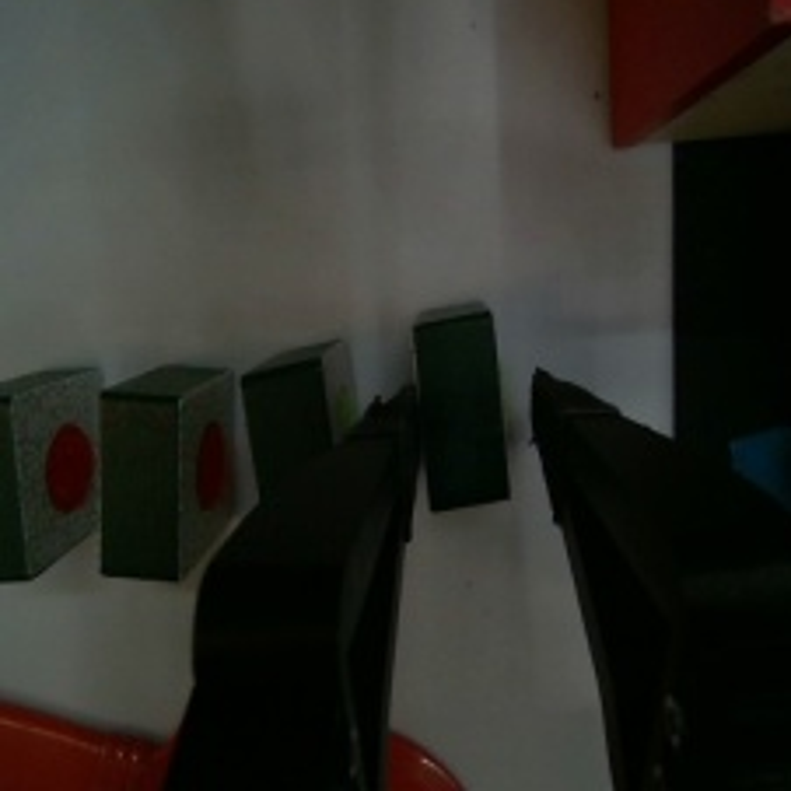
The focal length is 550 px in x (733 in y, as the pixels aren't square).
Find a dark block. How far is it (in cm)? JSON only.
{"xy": [166, 432], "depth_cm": 13.7}
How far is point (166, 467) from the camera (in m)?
0.137
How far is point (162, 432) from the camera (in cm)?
13.7
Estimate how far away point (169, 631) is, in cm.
17.6
